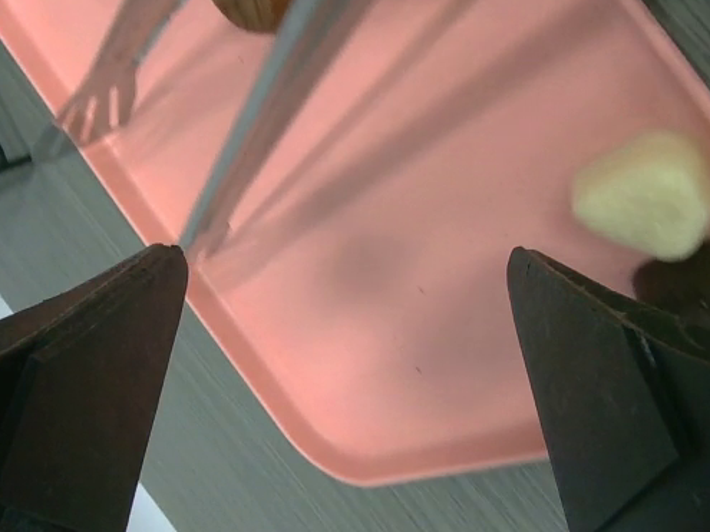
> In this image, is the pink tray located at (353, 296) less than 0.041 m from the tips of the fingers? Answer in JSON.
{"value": false}
